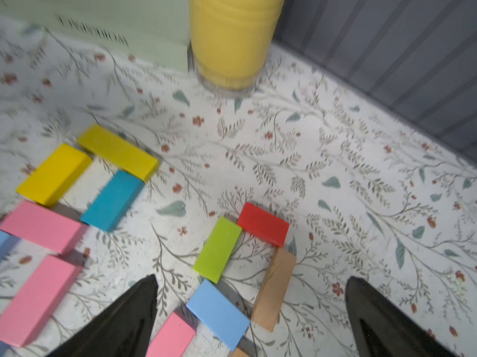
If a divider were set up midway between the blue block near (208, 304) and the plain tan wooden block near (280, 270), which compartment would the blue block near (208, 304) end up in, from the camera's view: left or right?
left

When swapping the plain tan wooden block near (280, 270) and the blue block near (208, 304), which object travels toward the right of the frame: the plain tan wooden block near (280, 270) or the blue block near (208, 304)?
the blue block

